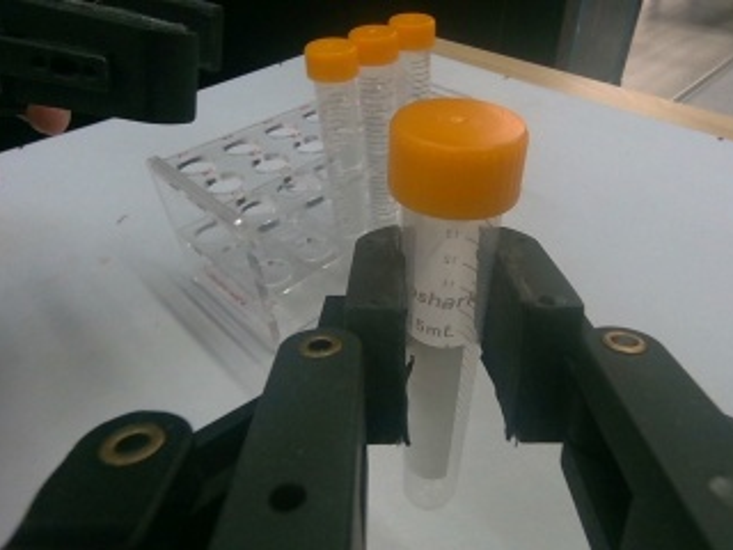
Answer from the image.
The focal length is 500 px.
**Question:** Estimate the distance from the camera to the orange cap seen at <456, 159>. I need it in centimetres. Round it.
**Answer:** I'd say 6 cm.

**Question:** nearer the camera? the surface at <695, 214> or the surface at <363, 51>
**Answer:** Closer: the surface at <363, 51>

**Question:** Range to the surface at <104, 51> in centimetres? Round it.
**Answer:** 12 cm.

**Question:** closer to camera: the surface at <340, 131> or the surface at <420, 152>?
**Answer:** The closer one is the surface at <420, 152>.

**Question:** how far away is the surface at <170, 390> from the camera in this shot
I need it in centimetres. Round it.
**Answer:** The camera is 23 cm from the surface at <170, 390>.

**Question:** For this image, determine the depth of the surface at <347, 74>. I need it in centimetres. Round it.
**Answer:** The camera is 20 cm from the surface at <347, 74>.

